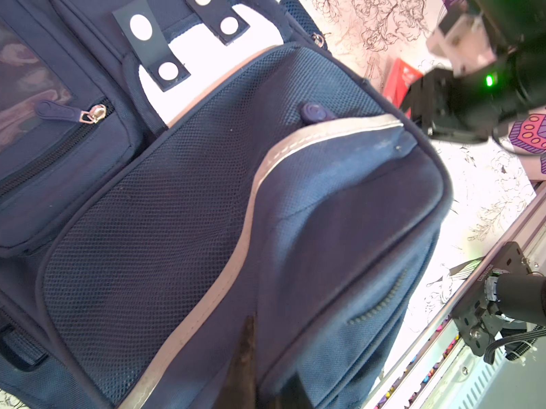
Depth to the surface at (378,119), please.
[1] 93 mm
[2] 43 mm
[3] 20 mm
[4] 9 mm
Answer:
1
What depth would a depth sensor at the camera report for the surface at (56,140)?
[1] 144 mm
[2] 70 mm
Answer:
1
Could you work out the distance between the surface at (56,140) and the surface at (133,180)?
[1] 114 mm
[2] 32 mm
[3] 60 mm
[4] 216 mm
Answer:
3
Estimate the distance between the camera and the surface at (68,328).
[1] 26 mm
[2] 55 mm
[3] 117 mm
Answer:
3
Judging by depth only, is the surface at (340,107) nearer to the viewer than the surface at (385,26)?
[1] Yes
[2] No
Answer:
1
